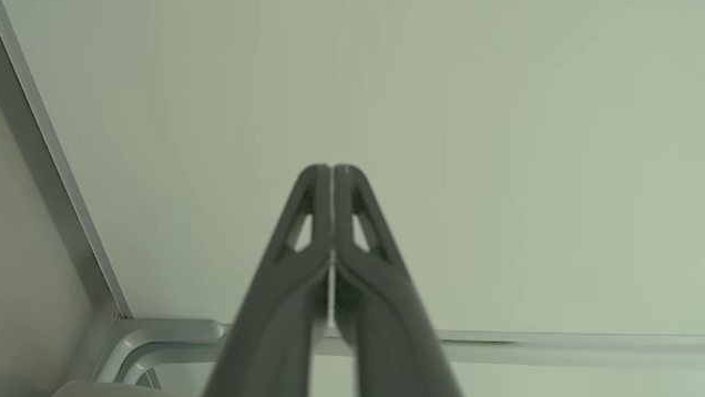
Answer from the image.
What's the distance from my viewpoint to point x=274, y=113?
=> 64.4 cm, roughly.
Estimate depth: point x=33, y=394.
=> Maybe 76.8 cm.
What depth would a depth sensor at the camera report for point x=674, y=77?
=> The camera is 59.8 cm from point x=674, y=77.
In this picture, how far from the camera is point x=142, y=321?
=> 91.1 cm.
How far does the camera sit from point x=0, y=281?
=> It's about 68.9 cm away.
